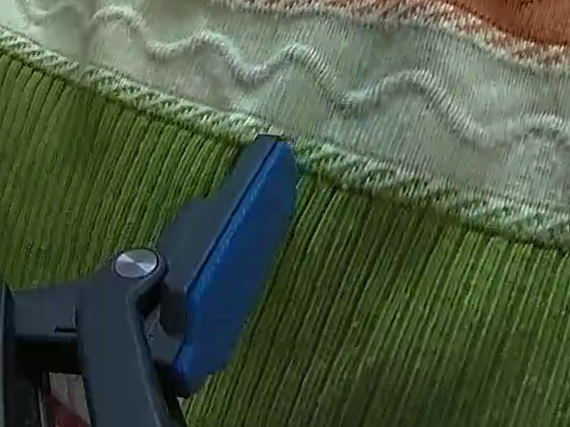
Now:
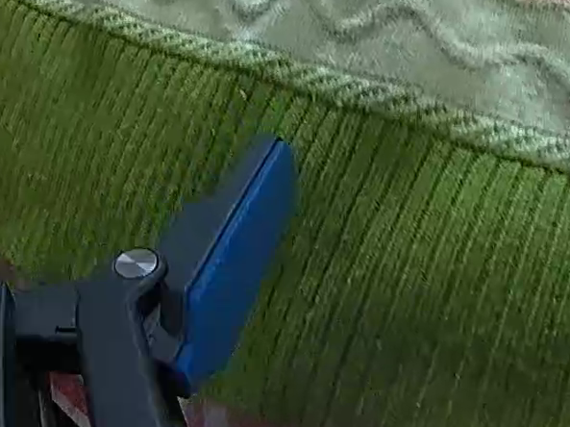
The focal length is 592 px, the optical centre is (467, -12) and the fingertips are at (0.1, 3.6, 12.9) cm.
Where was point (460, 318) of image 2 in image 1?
[474, 404]
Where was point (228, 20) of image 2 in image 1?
[227, 87]
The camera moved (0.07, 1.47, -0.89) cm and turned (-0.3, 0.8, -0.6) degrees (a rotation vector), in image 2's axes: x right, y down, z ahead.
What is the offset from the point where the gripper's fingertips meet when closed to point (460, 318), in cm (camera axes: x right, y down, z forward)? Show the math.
In image 1: (474, 404)
Lens distortion: too large to triangulate
Depth by eye: about 9.9 cm
Right of the camera: about -0.1 cm
Down from the camera: about 6.2 cm
Offset = (right, down, depth) - fingertips = (-0.1, 6.2, 9.9) - (0.1, 3.6, 12.9) = (-0.2, 2.6, -3.0) cm
Between the fingers? maybe
